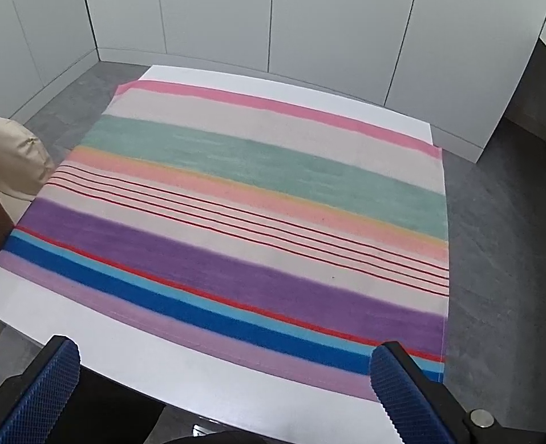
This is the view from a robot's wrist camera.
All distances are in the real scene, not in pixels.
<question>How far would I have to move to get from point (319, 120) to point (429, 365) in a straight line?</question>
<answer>Around 39.3 cm</answer>
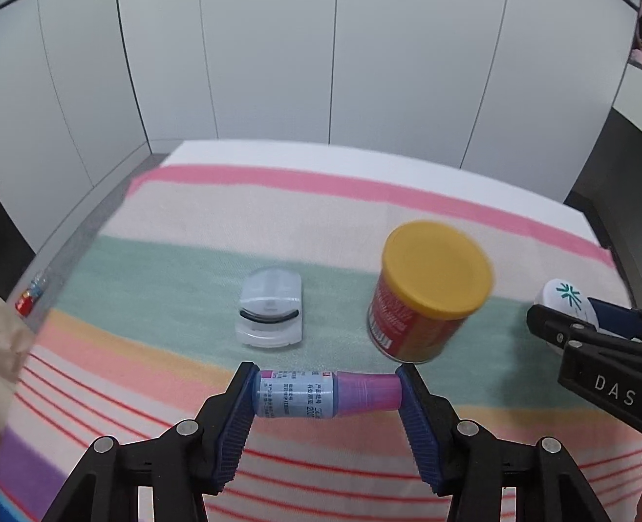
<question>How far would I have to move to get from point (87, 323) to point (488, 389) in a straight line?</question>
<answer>Around 28.0 cm</answer>
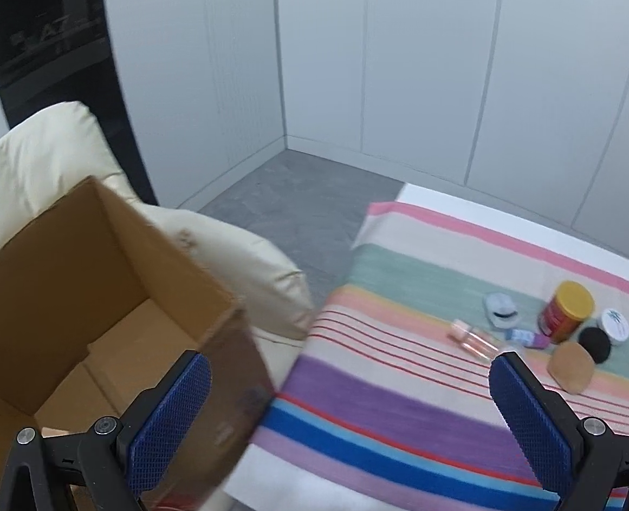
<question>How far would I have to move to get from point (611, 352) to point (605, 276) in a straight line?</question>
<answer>Around 15.2 cm</answer>
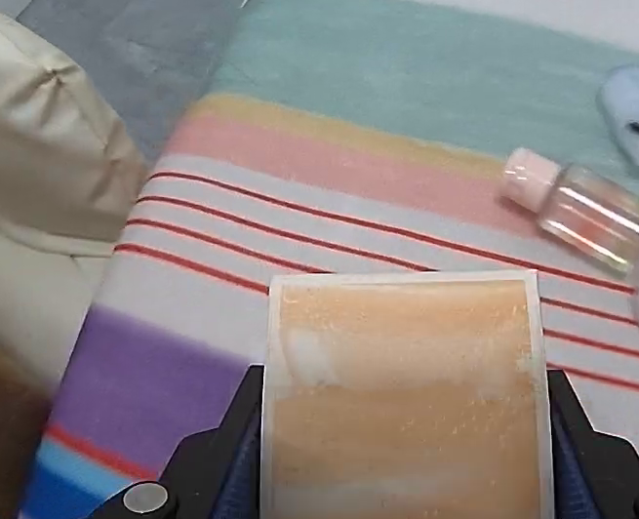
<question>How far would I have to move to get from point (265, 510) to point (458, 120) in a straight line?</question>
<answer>Around 19.3 cm</answer>
